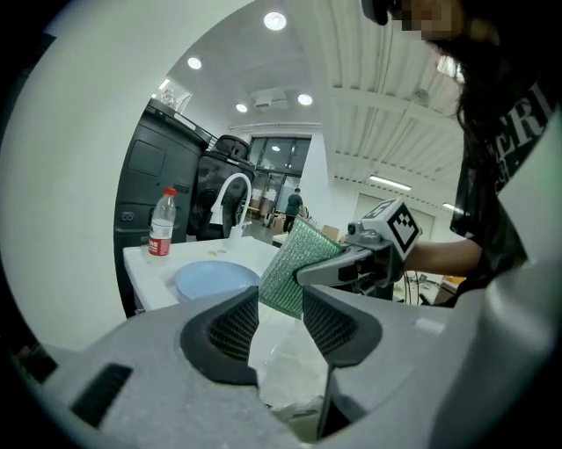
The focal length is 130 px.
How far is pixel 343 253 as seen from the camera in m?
0.173

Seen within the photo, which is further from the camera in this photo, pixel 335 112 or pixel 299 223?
pixel 335 112

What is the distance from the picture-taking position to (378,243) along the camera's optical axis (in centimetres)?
14.9

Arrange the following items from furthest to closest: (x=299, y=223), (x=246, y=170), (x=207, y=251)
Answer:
1. (x=246, y=170)
2. (x=207, y=251)
3. (x=299, y=223)

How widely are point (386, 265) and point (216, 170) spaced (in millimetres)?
1088

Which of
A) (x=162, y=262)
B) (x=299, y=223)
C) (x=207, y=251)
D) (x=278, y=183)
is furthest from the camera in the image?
(x=278, y=183)

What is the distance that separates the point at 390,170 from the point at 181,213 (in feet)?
14.531

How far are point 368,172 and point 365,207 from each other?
1.609m

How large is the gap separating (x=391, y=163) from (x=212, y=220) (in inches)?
160.89

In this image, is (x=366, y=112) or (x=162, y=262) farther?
(x=366, y=112)

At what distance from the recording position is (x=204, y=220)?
38.10 inches

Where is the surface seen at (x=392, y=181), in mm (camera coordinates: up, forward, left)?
(1199, 2975, -3123)

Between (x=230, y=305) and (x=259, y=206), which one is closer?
(x=230, y=305)

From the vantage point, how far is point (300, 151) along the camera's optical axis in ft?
18.950

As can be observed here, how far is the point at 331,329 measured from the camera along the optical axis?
68mm

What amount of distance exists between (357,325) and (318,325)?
0.146 ft

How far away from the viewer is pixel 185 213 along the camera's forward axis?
0.679 meters

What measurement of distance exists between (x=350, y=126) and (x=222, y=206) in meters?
2.670

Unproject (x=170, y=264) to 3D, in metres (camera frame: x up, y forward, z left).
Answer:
(-0.123, 0.330, 0.340)

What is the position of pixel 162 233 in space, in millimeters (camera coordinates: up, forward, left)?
(-25, 288, 320)

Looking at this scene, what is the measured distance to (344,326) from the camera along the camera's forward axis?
0.057 m

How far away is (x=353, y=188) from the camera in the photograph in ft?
15.768

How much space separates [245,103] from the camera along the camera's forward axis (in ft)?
14.766
